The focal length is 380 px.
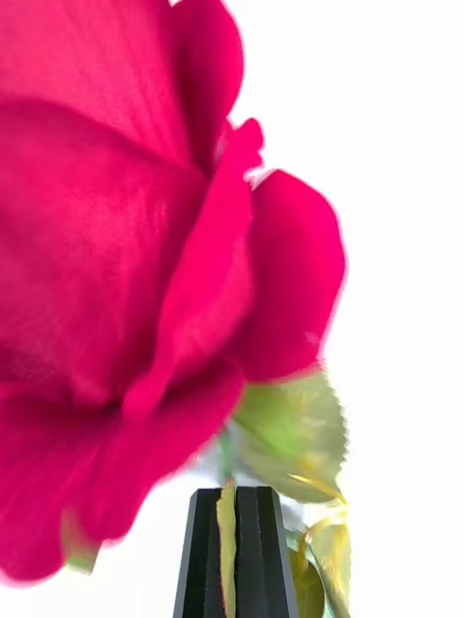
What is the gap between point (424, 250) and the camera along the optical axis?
0.111m

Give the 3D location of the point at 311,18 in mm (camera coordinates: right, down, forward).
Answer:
(22, -77, 100)

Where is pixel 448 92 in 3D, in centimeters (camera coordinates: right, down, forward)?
(6.1, -6.0, 10.3)

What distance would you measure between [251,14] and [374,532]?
160 millimetres

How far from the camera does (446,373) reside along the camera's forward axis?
0.383ft

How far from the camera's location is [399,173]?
0.352 ft

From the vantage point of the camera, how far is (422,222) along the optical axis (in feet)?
0.360

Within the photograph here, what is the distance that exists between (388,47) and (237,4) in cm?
4.2

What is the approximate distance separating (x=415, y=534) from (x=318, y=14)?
0.529 feet

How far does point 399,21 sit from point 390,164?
36 millimetres

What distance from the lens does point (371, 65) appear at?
10.2 cm

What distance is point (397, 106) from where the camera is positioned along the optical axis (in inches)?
4.11

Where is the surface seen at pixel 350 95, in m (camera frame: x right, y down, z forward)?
(0.034, -0.059, 0.104)

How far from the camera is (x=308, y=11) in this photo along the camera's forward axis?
0.325ft

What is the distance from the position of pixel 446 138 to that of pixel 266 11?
0.060 m

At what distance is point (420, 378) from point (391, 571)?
0.069 metres

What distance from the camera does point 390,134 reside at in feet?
0.347

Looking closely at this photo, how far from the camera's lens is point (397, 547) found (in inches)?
4.98
